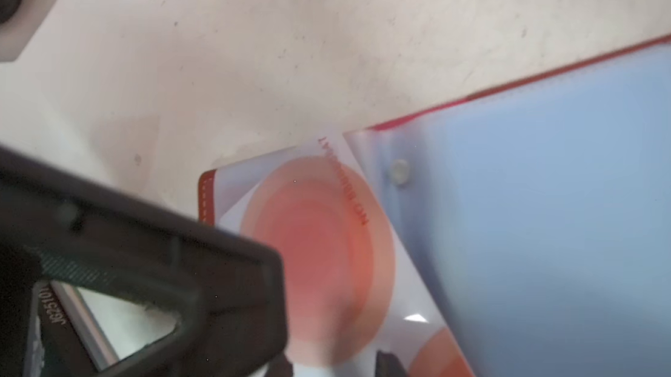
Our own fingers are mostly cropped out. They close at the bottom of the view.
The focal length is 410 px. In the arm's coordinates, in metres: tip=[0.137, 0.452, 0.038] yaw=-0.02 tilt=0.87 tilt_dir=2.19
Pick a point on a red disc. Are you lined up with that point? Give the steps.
Red disc: pixel (318, 260)
Going straight down, the gripper lands at: (351, 361)
Gap right in the picture ≈ -0.009 m
Gap up in the picture ≈ 0.023 m
Picture right, in the arm's axes = (cos(yaw), sin(yaw)) = (cos(-0.02), sin(-0.02)) = (1.000, -0.020)
Picture up, in the arm's axes = (-sin(yaw), cos(yaw)) = (0.020, 1.000)
Move = gap right × picture right + gap up × picture up = -0.009 × (1.000, -0.020) + 0.023 × (0.020, 1.000) = (-0.009, 0.023) m
New position = tip + move = (0.137, 0.452) + (-0.009, 0.023) = (0.128, 0.475) m
Length of the move = √((-0.009)² + 0.023²) = 0.025 m
Lined up (within 0.02 m)? 0.025 ≥ 0.02, so no
